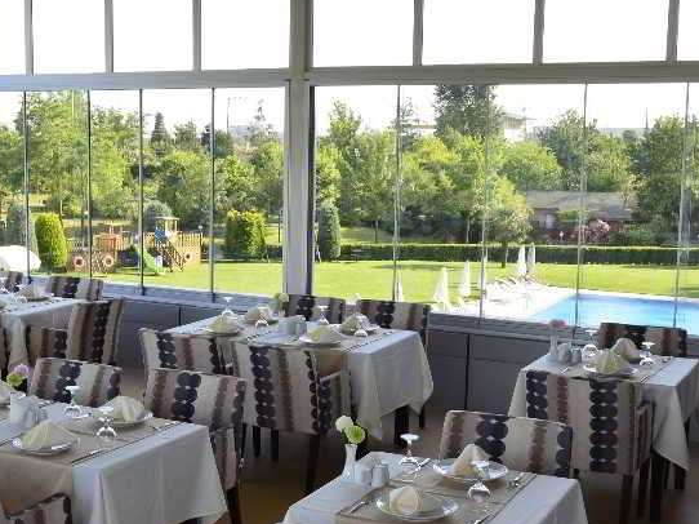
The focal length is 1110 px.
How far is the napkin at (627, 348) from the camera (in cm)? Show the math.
Endpoints: (615, 341), (640, 359)
Physical size: about 17.5 cm
Size in the image = sqrt((640 - 615)^2 + (359 - 341)^2) = 31 px
Depth = focal length * physical size / size in the image = 1110 * 17.5 / 31 = 626.6 cm
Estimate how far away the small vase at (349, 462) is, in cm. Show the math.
Endpoints: (352, 443), (348, 477)
Physical size: about 12.8 cm
Size in the image = sqrt((352 - 348)^2 + (477 - 443)^2) = 34 px
Depth = focal length * physical size / size in the image = 1110 * 12.8 / 34 = 417.9 cm
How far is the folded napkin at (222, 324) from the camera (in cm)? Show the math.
Endpoints: (208, 327), (241, 325)
Physical size: about 21.1 cm
Size in the image = sqrt((241 - 208)^2 + (327 - 325)^2) = 33 px
Depth = focal length * physical size / size in the image = 1110 * 21.1 / 33 = 709.7 cm
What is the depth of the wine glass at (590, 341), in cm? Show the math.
Endpoints: (587, 328), (587, 359)
Physical size: about 18.1 cm
Size in the image = 359 - 328 = 31 px
Depth = focal length * physical size / size in the image = 1110 * 18.1 / 31 = 648.1 cm
